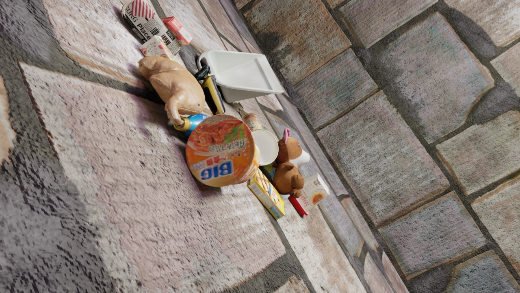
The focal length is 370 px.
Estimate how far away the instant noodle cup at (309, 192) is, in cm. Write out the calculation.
Endpoints: (295, 208), (324, 181)
True size ≈ 14.3 cm
Size in the image = √((324 - 295)² + (208 - 181)²) = 40 px
Distance from the camera = focal length · true size / size in the image = 370 · 14.3 / 40 = 132.3 cm
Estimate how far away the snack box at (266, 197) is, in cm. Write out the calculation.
Endpoints: (252, 176), (284, 215)
True size ≈ 14.4 cm
Size in the image = √((284 - 252)² + (215 - 176)²) = 50 px
Distance from the camera = focal length · true size / size in the image = 370 · 14.4 / 50 = 106.6 cm
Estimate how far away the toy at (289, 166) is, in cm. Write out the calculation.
Endpoints: (289, 129), (281, 195)
True size ≈ 20.8 cm
Size in the image = √((289 - 281)² + (195 - 129)²) = 66 px
Distance from the camera = focal length · true size / size in the image = 370 · 20.8 / 66 = 116.6 cm
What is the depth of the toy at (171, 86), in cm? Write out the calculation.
Endpoints: (142, 57), (182, 123)
True size ≈ 16.2 cm
Size in the image = √((182 - 142)² + (123 - 57)²) = 77 px
Distance from the camera = focal length · true size / size in the image = 370 · 16.2 / 77 = 77.8 cm
